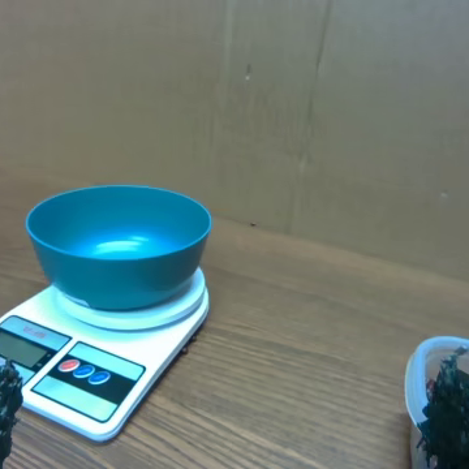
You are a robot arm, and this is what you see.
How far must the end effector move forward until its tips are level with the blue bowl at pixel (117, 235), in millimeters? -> 344 mm
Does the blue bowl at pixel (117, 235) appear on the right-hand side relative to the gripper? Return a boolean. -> false
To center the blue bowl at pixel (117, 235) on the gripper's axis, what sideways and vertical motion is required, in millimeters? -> left: 122 mm, down: 122 mm
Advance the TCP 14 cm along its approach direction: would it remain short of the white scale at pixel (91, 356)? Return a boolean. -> true
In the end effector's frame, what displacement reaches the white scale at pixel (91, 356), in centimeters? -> left: 11.1 cm, down: 16.1 cm, forward: 19.6 cm
